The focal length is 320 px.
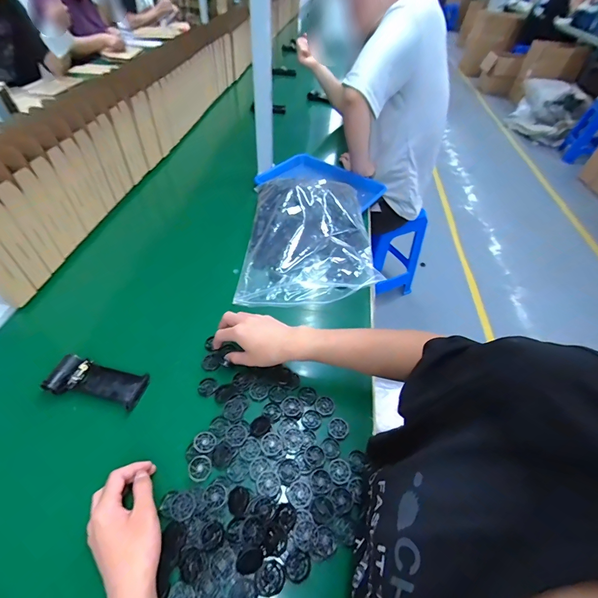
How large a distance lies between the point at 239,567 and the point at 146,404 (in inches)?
20.18

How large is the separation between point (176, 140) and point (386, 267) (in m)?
1.198

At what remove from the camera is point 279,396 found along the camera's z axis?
1.743ft

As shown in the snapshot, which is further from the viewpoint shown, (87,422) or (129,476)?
(87,422)

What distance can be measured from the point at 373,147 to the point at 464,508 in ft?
3.361

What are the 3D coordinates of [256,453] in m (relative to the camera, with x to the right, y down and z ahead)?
(-0.062, 0.223, 0.465)

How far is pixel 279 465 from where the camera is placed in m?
0.455

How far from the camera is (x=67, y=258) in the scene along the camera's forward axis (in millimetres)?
729

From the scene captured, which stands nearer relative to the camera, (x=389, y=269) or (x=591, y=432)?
(x=591, y=432)

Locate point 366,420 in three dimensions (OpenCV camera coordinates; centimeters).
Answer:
(10.7, 19.2, 51.1)

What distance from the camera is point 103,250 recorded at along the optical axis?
79.5 cm

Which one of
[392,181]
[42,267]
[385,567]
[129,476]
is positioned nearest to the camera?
[385,567]

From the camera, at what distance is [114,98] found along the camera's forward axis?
81.8 centimetres

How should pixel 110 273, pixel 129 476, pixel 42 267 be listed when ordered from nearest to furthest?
1. pixel 129 476
2. pixel 42 267
3. pixel 110 273

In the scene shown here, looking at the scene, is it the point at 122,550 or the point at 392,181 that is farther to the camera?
the point at 392,181

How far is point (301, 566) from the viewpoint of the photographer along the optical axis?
38.5 centimetres

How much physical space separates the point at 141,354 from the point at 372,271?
1.983 ft

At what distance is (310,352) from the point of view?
1.603ft

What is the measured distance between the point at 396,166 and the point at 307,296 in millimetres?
645

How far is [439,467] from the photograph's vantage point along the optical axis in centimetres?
23.6

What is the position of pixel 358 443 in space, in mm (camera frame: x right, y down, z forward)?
(89, 217, 483)

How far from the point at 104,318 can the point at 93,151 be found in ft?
1.314

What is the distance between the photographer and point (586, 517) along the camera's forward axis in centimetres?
16.0
